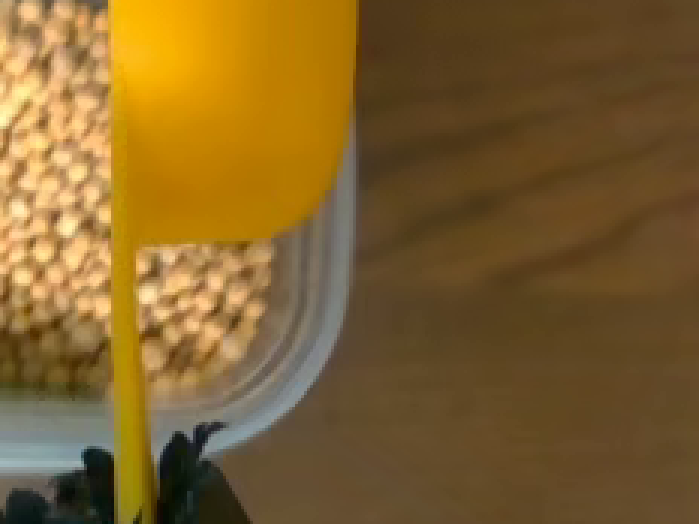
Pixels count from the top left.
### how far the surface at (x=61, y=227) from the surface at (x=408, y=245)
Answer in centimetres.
11.5 centimetres

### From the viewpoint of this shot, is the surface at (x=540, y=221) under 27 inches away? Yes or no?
Yes

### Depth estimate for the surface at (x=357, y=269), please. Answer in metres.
0.302 metres

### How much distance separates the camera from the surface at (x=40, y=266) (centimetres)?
23.0 centimetres

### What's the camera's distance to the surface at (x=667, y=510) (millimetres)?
331 millimetres

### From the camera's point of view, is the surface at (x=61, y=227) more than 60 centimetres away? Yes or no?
No

